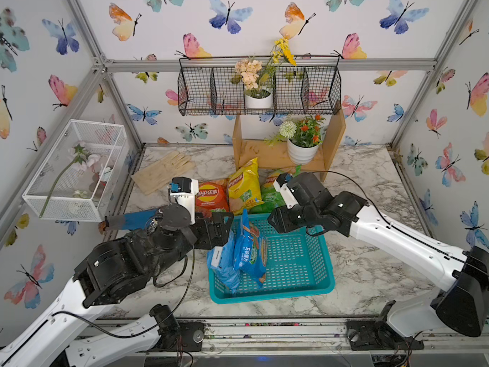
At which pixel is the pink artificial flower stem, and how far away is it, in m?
(82, 158), 0.761 m
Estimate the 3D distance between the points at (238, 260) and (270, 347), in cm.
27.5
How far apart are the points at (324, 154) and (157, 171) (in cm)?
70.0
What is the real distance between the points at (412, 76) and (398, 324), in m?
0.857
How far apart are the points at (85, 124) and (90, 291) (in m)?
0.544
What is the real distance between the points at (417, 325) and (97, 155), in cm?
89.7
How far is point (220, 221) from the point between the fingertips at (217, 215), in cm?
9.7
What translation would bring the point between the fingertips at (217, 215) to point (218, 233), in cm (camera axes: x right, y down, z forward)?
1.6, 2.0, -9.4
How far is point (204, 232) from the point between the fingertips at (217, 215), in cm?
10.8
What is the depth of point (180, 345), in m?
0.734
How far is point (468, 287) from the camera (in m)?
0.401
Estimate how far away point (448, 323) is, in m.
0.463
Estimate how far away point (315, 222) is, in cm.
61.7
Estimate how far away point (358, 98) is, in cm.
108.2
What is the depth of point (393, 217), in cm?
100.2
